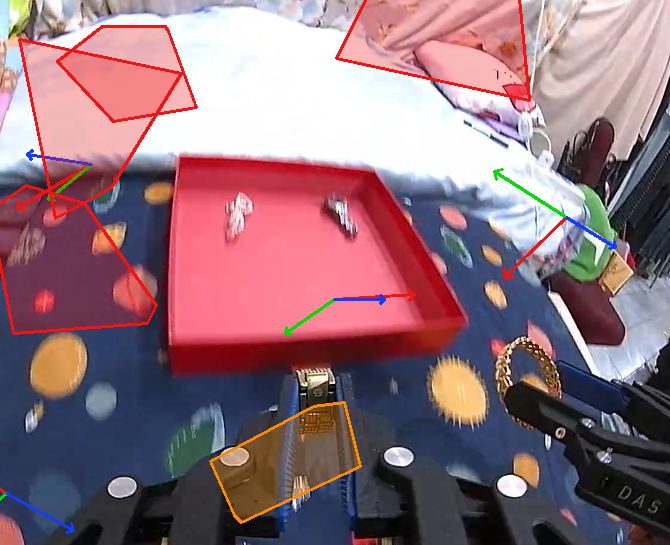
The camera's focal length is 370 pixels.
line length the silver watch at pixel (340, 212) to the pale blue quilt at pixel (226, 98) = 0.287 m
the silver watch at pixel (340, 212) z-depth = 0.423 m
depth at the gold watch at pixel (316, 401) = 0.120 m
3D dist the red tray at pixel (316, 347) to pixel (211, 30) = 0.954 m
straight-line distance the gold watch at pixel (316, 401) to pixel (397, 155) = 0.494 m
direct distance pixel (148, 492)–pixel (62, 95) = 0.599 m
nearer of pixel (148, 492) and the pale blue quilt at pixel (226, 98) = Pixel (148, 492)
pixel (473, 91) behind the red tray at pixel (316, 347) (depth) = 0.680 m
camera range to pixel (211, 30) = 0.807 m
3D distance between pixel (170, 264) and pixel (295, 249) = 0.150 m
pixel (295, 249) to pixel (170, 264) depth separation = 0.126 m
